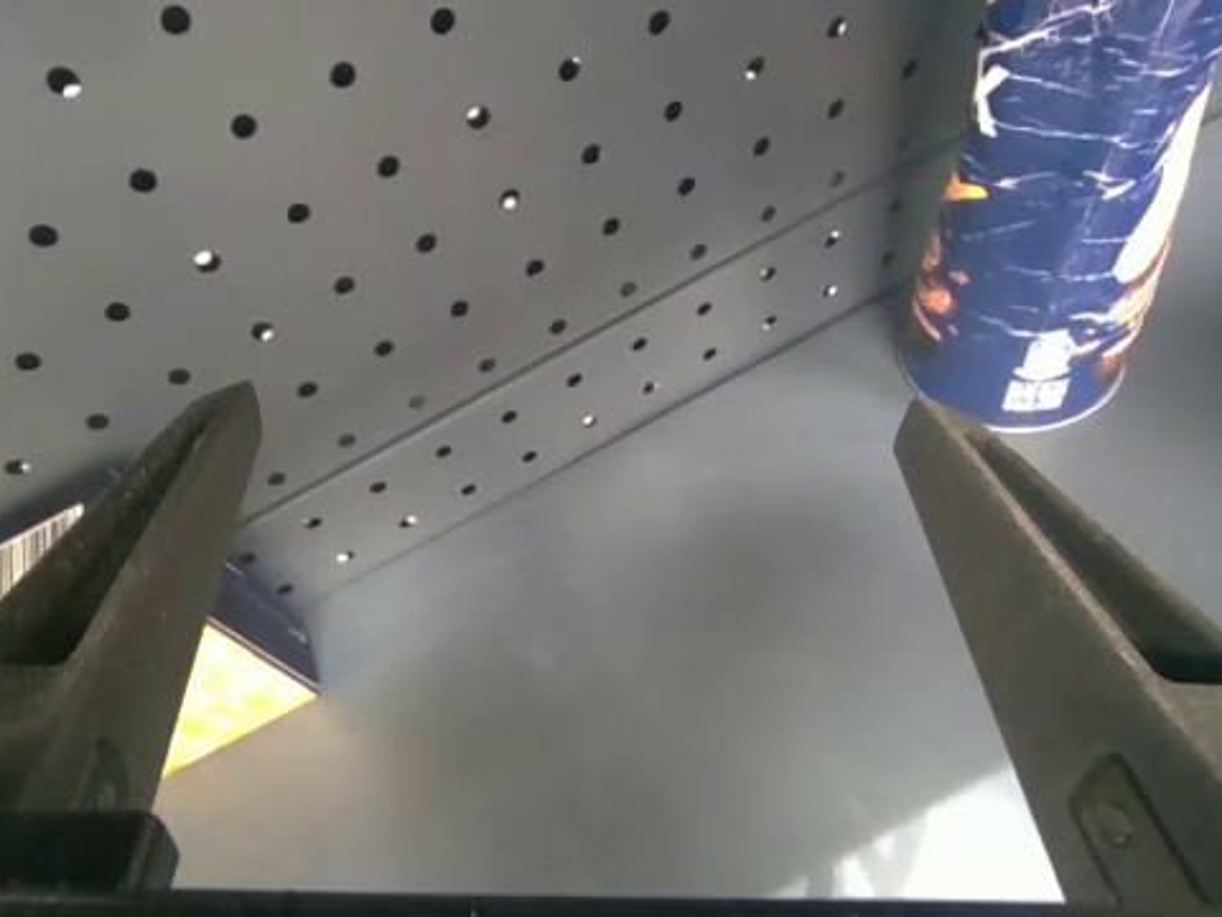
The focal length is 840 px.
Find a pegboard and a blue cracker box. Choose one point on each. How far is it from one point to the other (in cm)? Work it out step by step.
Pegboard: pixel (474, 217), depth ≈ 21.9 cm
Blue cracker box: pixel (1047, 253), depth ≈ 20.9 cm
Offset across the image ≈ 14.4 cm
Depth offset = 21.9 - 20.9 = 1.0 cm
Straight-line distance = sqrt(offset across the image^2 + depth offset^2) = sqrt(14.4^2 + 1.0^2) = 14.4 cm
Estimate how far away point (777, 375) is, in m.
0.308
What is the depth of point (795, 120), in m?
0.240
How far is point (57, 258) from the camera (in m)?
0.179
